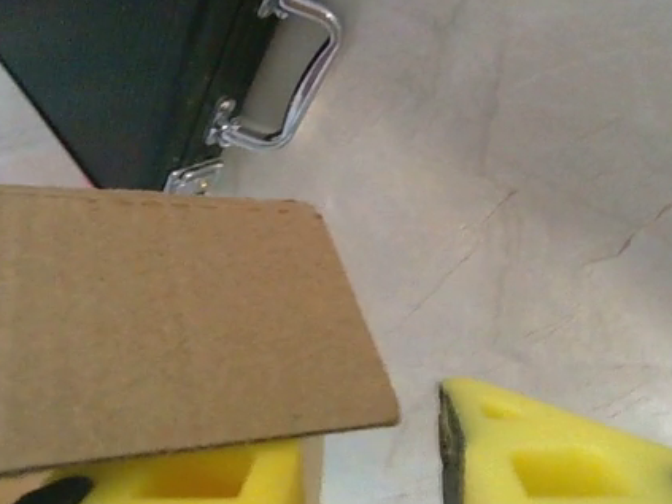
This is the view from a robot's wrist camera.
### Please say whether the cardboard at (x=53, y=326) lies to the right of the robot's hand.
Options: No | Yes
No

